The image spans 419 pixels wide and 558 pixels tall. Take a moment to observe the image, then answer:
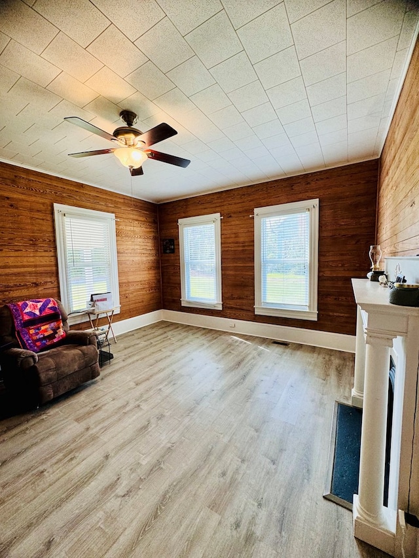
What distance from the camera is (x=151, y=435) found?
6.57 feet

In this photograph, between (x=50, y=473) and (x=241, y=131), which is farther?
(x=241, y=131)

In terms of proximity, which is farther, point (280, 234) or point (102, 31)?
point (280, 234)

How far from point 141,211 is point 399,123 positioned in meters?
4.46

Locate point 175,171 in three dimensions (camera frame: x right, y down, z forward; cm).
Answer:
(-53, -167, 360)

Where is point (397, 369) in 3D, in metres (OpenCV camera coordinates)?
(1.13, 0.54, 1.39)

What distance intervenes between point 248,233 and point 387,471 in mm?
3587

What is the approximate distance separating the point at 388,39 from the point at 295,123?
95cm

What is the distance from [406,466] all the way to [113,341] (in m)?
4.27

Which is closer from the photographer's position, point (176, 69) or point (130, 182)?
point (176, 69)

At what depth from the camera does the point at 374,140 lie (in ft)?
9.21

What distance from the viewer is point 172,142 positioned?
2.72m

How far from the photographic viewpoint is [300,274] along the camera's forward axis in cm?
394

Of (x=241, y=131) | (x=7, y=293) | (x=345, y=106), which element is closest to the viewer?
(x=345, y=106)

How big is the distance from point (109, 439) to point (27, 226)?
312 cm

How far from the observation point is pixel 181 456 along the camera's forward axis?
1786mm

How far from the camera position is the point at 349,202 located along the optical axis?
3.49m

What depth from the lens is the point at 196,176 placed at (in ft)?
12.8

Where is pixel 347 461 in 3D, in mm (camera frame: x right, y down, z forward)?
(1033, 1363, 1724)

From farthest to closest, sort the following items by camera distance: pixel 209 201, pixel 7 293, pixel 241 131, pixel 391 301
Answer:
pixel 209 201 > pixel 7 293 > pixel 241 131 > pixel 391 301

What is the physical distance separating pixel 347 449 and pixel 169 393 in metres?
1.75

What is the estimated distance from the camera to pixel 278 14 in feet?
4.32

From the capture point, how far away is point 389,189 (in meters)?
2.40
